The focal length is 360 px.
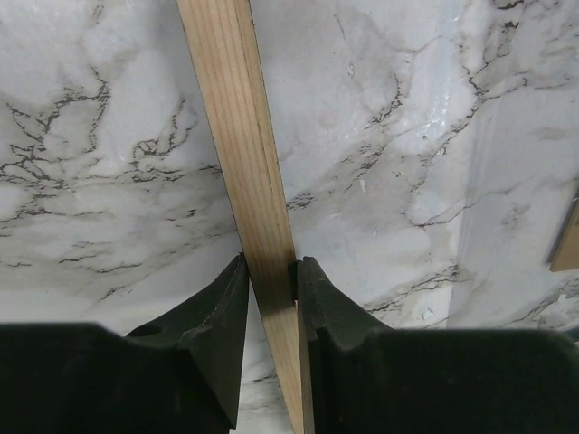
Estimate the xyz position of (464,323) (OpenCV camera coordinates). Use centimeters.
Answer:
(10.2, 6.0, 20.8)

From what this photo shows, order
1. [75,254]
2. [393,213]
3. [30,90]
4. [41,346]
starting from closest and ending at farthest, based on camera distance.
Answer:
1. [41,346]
2. [30,90]
3. [75,254]
4. [393,213]

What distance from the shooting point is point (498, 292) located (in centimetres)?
20.1

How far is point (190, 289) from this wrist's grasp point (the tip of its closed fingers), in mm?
41

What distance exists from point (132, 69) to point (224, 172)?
4.4 cm

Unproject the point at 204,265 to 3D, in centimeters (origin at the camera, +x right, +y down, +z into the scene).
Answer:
(-3.7, 1.9, 15.1)

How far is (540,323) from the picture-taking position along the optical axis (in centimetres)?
22.5

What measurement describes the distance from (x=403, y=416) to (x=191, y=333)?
49mm

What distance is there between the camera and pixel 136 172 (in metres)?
0.127

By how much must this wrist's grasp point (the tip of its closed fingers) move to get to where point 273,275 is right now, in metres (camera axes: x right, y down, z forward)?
(-0.001, 0.002, -0.015)

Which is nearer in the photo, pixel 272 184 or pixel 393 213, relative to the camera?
pixel 272 184

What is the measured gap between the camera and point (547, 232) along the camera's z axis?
186 mm

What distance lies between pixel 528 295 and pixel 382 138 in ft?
0.480

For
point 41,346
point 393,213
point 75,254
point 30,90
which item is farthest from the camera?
point 393,213

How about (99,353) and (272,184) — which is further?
(272,184)

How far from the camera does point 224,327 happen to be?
8.5cm

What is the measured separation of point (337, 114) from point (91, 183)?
0.093m

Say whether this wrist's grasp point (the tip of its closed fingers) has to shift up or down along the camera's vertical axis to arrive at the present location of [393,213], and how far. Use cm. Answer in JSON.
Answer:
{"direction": "up", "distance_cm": 2.2}

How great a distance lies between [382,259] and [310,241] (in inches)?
1.52

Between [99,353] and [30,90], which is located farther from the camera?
[30,90]

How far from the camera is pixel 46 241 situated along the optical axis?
132 mm

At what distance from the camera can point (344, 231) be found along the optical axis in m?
0.158

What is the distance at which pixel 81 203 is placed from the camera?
12.8 centimetres

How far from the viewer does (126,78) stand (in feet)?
0.367

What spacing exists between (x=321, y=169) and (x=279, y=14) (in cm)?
5.6

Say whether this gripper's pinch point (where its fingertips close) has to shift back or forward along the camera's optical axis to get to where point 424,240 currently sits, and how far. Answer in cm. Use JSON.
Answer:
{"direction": "forward", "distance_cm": 2.1}

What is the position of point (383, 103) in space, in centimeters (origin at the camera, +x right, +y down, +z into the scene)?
(3.5, -4.5, 13.4)
